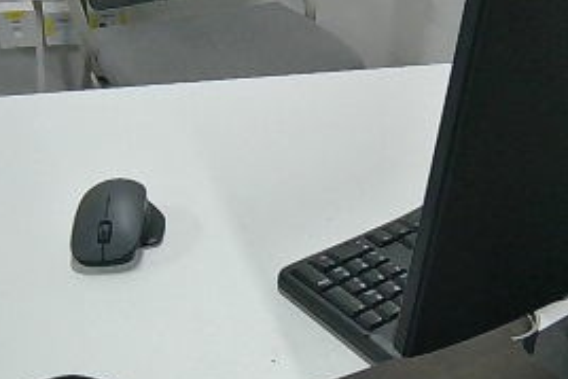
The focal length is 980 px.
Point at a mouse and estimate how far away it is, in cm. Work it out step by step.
Location: (119, 221)
Edge pixels: (75, 222), (164, 222)
Span in the image = 164 - 75 = 89 px
Physical span: about 7.5 cm
Depth = focal length * physical span / span in the image = 980 * 7.5 / 89 = 82.6 cm
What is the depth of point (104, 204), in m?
0.813
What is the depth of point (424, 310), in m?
0.496
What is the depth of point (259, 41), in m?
1.950
